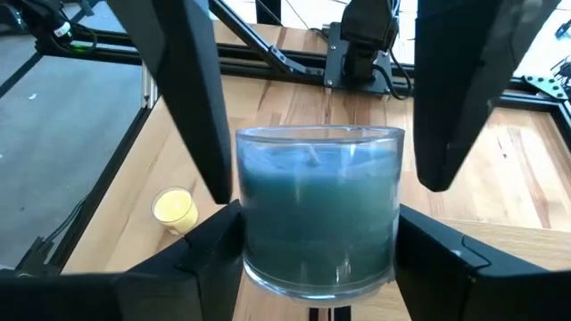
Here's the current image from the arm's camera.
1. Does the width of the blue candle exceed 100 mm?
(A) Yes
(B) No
B
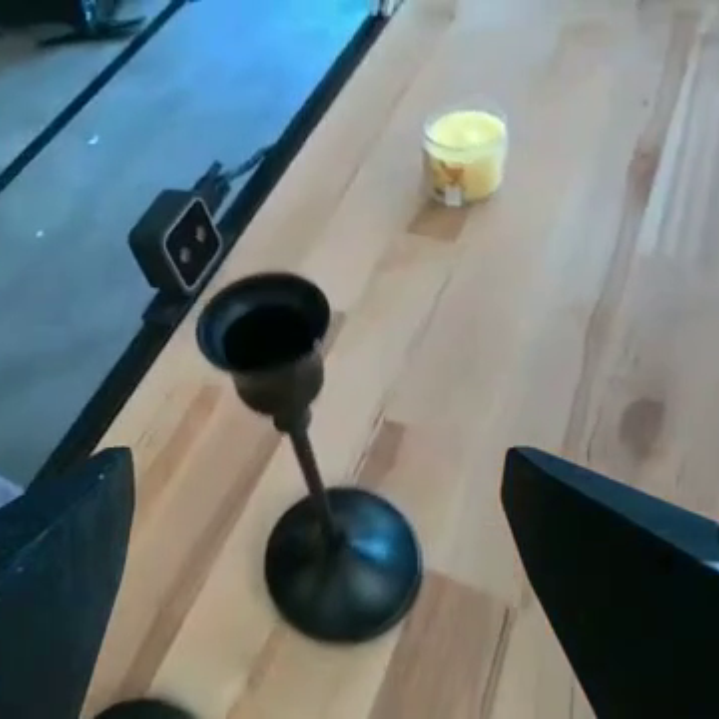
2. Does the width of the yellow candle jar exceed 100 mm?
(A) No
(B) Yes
A
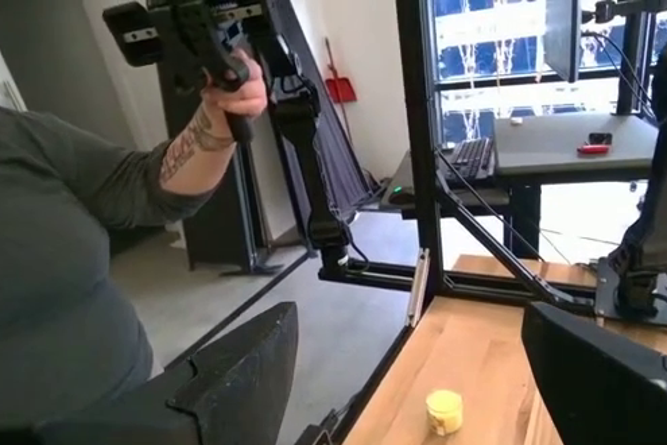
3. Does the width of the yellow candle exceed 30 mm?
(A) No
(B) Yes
B
